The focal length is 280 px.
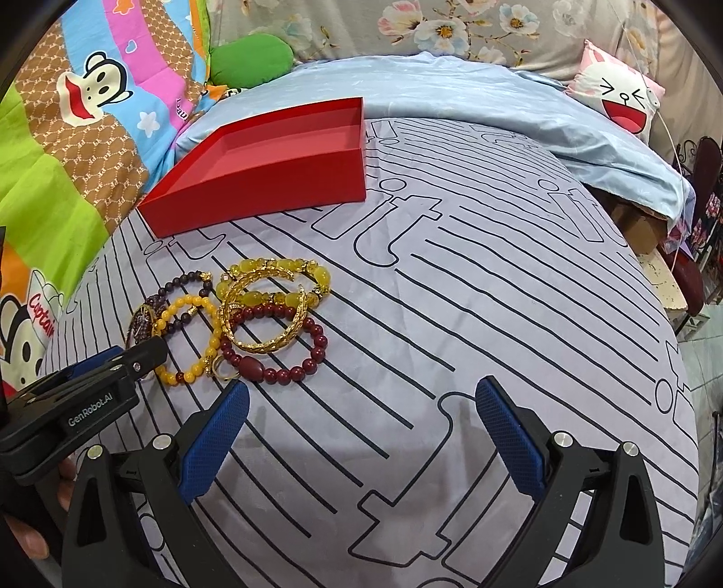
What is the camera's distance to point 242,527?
95mm

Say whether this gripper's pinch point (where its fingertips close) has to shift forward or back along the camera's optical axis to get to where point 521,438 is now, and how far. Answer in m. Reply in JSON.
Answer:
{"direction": "back", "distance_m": 0.060}

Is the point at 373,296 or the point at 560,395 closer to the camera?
the point at 560,395

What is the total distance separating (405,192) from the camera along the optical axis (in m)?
0.237

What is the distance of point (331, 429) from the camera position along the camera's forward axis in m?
0.127

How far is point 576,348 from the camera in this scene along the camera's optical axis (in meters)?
0.133

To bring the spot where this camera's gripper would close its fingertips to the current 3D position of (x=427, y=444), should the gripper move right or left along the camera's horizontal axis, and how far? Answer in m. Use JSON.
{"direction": "right", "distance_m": 0.029}

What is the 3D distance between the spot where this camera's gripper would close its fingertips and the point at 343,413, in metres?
0.020

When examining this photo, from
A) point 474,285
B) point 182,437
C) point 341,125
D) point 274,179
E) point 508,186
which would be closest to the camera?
point 182,437

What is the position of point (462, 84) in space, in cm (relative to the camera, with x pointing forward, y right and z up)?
(46.5, 22.8, 50.4)

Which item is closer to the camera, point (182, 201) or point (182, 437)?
point (182, 437)

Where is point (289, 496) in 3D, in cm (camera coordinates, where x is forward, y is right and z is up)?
(10.7, -3.5, -9.1)

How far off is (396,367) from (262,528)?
0.361ft

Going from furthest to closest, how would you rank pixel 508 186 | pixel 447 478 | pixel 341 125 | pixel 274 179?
pixel 341 125 → pixel 508 186 → pixel 274 179 → pixel 447 478

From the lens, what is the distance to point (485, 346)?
5.65 inches

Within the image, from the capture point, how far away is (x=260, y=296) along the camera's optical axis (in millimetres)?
175

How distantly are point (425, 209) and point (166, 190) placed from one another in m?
0.295

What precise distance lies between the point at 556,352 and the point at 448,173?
8.04 inches

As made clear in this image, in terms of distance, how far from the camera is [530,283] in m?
0.164

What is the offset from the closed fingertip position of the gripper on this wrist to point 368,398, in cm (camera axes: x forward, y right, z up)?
(0.6, 0.2, -1.1)

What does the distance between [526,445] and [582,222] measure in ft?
0.782

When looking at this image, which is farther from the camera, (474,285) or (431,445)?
(474,285)

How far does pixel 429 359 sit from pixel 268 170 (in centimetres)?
18.6

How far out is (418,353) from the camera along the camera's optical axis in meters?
0.147

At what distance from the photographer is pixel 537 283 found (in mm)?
163

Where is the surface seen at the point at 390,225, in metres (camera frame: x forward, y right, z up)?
(0.210, 0.021, 0.061)

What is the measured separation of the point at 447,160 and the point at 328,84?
0.466 m
